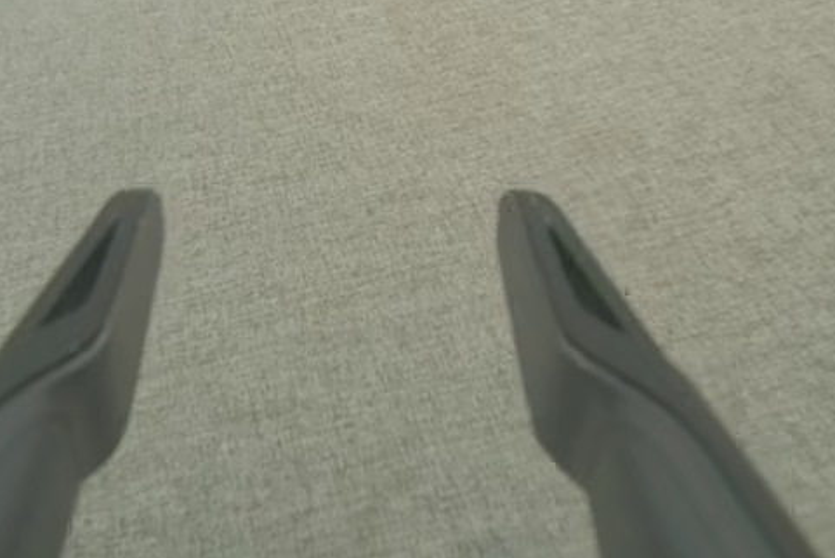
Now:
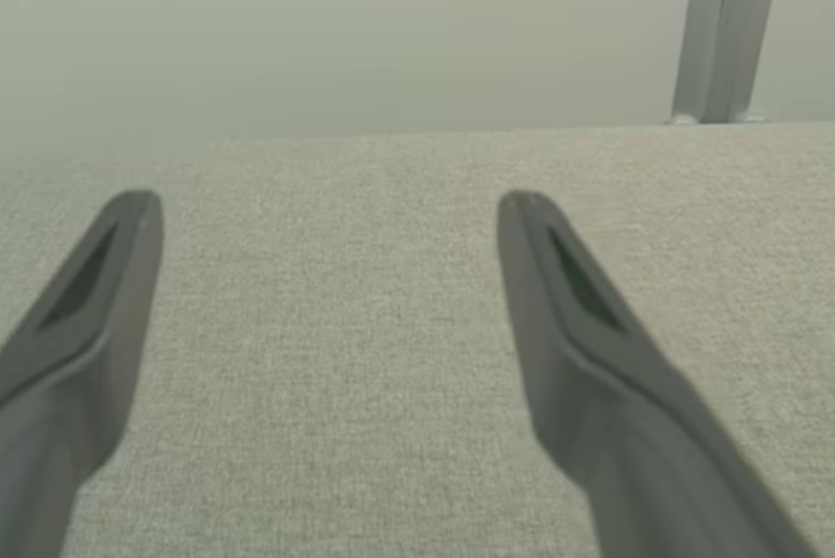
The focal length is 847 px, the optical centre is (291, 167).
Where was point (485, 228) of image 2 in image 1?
[318, 35]
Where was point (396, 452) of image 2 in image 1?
[214, 415]
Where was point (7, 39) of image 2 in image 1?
out of view
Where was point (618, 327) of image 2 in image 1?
on the gripper
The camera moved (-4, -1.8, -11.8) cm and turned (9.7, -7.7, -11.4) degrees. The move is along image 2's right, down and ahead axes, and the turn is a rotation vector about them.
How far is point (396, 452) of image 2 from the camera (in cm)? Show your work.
Match in image 1: (214, 415)
Lens distortion: small
Without the rotation = (214, 415) rotated by (-9.7, 7.7, 11.4) degrees = (261, 567)
Parallax in x = 261 - 396 = -135 px
Pixels from centre = 261 - 291 = -30 px
Depth = (focal length * move right - pixels from centre * move ahead) / parallax = (847 * (-4) - (-30) * (-11.8)) / (-135) = (-3388 - 354) / (-135) = -3742 / (-135) = 27.7 cm
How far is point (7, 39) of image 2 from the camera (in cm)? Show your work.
Match in image 1: out of view, so can't triangulate
Depth: about 79.3 cm
